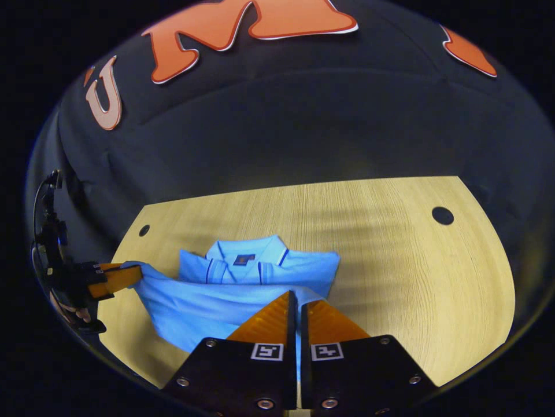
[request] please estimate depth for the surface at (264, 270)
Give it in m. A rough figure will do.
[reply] Its depth is about 0.28 meters.
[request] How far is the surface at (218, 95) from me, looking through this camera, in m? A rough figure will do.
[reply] Roughly 0.25 meters from the viewpoint.
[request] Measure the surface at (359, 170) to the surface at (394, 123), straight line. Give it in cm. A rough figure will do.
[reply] About 15 centimeters, straight-line.
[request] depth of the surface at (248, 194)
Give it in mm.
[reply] 470 millimeters.
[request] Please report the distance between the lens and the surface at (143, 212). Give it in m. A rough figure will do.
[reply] Approximately 0.58 meters.
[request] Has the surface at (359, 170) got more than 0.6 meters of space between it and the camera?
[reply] no
